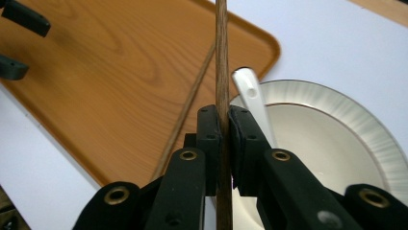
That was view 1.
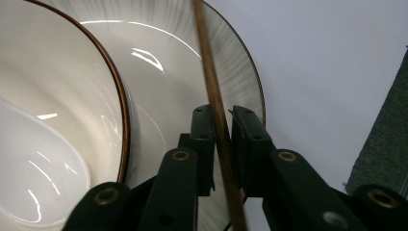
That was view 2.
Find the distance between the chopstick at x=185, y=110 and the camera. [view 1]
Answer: 9.3 in
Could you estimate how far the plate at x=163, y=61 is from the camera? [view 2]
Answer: 5.6 in
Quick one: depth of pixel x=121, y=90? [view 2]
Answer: 2.8 in
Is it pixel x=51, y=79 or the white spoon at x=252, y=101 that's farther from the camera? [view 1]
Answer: pixel x=51, y=79
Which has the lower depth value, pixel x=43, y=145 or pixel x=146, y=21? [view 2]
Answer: pixel x=43, y=145
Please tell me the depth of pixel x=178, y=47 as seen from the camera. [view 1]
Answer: 10.9 in
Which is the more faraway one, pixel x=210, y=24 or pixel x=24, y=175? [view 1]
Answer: pixel x=210, y=24
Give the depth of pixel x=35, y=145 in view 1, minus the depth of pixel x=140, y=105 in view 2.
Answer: 3.2 in
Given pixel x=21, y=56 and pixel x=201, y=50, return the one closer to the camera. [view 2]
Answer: pixel x=21, y=56
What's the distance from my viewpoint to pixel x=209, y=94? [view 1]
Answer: 9.7 in
